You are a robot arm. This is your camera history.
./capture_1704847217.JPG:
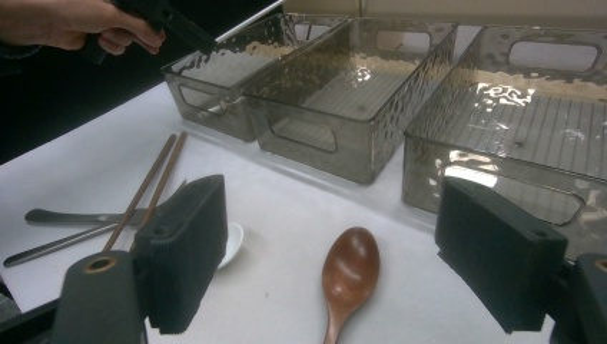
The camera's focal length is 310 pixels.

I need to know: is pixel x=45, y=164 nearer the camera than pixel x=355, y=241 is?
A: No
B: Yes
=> A
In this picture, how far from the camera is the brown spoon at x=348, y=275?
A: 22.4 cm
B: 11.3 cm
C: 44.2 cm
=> A
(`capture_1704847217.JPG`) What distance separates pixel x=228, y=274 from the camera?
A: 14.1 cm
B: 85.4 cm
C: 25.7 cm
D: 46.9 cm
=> C
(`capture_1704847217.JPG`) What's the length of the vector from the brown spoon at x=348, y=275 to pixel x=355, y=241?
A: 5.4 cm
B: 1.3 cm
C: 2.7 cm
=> C
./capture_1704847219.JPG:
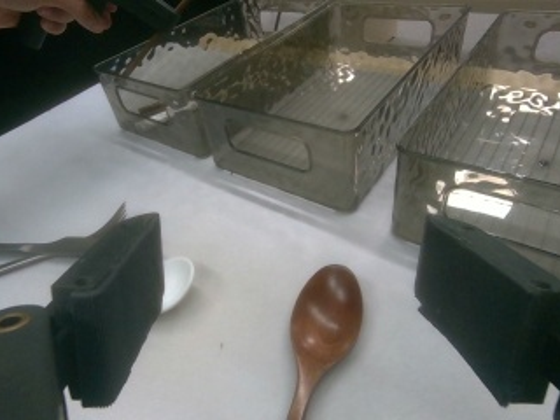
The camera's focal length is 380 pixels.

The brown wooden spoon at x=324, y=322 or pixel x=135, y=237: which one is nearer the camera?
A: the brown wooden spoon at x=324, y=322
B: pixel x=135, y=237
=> B
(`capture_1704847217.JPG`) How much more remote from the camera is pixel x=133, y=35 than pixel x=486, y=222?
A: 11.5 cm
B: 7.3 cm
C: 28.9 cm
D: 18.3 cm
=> C
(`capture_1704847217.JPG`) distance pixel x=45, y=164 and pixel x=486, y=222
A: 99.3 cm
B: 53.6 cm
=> B
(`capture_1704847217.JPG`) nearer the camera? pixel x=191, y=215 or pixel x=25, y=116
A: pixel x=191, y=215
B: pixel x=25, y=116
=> A
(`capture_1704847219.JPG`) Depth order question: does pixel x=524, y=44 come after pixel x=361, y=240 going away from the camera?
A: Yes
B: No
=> A
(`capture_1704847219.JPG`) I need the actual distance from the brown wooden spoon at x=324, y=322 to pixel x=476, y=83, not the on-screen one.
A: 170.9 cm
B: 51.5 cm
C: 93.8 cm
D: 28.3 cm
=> D
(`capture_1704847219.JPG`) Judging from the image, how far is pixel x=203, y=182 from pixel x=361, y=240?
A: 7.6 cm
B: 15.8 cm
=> B
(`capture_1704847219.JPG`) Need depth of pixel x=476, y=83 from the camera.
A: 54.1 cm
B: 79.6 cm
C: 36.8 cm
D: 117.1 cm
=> C
